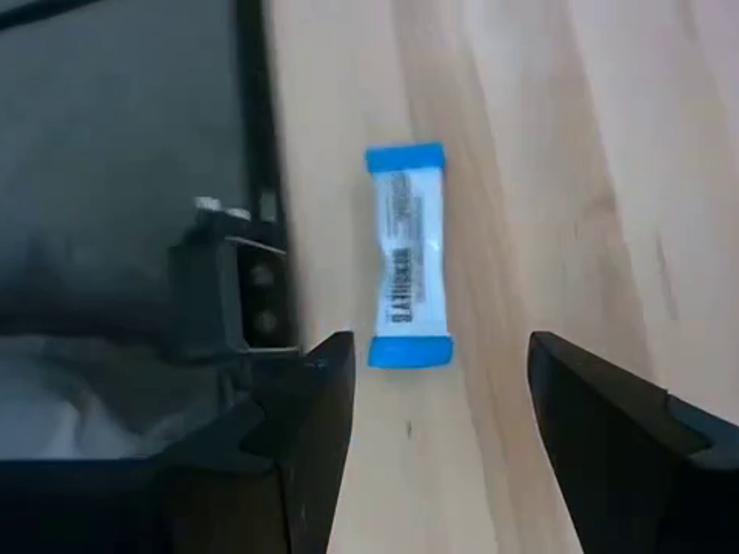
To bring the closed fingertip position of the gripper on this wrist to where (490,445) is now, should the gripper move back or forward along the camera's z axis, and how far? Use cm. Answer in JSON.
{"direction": "forward", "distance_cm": 8.7}

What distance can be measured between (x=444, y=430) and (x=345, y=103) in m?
0.152

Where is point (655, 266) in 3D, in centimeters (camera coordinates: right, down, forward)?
(11.1, -0.4, 18.5)

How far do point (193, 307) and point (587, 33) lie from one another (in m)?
0.195

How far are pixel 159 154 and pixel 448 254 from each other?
6.22 inches

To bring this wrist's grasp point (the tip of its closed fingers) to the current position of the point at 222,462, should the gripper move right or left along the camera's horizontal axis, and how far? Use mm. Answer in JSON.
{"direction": "left", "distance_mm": 35}

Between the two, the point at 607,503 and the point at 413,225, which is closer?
the point at 607,503

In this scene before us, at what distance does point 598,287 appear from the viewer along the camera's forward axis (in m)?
0.190

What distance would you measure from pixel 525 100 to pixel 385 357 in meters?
0.124

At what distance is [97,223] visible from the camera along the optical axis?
268 millimetres

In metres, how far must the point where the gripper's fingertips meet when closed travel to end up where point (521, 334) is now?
0.098

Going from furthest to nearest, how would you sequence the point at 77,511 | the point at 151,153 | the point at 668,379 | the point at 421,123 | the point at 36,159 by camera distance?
the point at 36,159 > the point at 151,153 > the point at 421,123 > the point at 668,379 > the point at 77,511

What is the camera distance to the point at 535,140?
206 millimetres

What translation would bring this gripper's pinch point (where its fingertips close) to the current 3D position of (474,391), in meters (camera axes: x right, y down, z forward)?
(0.024, 0.028, 0.091)

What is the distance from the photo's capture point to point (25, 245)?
286mm

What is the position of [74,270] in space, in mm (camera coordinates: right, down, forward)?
(-153, -4, 271)

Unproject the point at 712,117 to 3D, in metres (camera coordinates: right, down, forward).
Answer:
(0.135, -0.063, 0.186)

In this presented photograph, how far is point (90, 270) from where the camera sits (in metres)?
0.268

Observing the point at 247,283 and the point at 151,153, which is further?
the point at 151,153

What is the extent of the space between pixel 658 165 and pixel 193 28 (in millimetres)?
237

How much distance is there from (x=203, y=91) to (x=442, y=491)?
0.723 ft

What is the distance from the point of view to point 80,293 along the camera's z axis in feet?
0.883

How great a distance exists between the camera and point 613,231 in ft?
0.627

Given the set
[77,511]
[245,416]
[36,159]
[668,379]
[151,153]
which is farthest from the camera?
[36,159]

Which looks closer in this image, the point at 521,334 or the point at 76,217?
the point at 521,334

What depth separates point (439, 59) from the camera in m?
0.224

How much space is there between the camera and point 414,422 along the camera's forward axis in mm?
205
